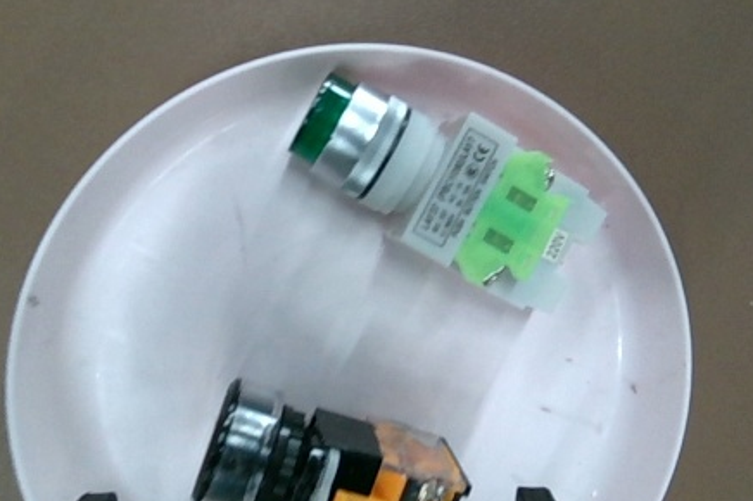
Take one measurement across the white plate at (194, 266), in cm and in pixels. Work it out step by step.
Physical size ≈ 18.5 cm
Edge pixels: (9, 352), (689, 352)
Size in the image = 689 - 9 = 680 px
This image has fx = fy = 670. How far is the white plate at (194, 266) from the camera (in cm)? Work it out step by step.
Distance from the camera = focal length × physical size / size in the image = 670 × 18.5 / 680 = 18.2 cm
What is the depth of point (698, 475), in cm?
21.3
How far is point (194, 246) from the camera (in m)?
0.185
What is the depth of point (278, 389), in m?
0.194
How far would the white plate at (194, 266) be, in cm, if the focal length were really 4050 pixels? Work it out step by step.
Distance from the camera = focal length × physical size / size in the image = 4050 × 18.5 / 680 = 110.2 cm
